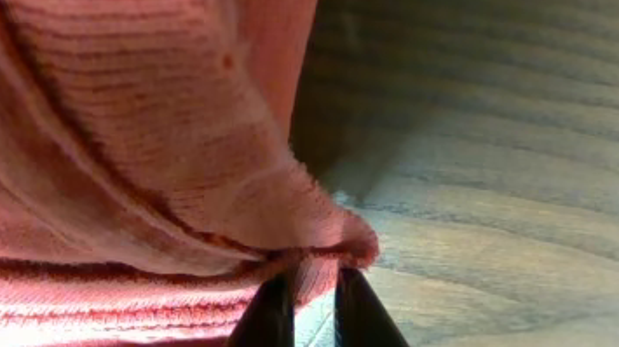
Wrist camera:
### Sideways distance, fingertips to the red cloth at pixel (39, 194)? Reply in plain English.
Seen from the wrist camera, the red cloth at pixel (39, 194) is offset from the fingertips by 0.04 m left.

